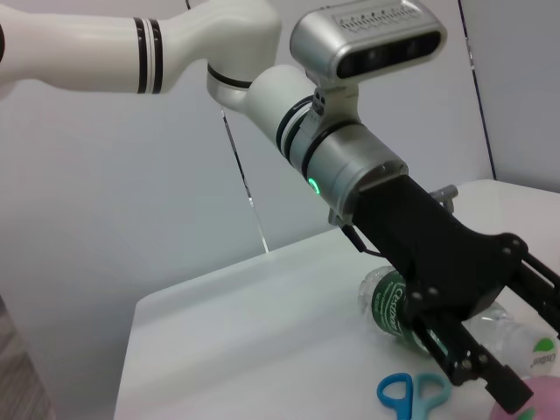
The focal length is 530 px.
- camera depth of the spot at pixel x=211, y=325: 627 mm
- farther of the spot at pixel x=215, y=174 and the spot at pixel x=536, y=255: the spot at pixel x=215, y=174
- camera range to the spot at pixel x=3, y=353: 2766 mm
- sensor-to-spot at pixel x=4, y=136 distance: 741 mm
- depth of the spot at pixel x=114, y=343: 835 mm
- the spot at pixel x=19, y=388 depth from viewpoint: 2271 mm
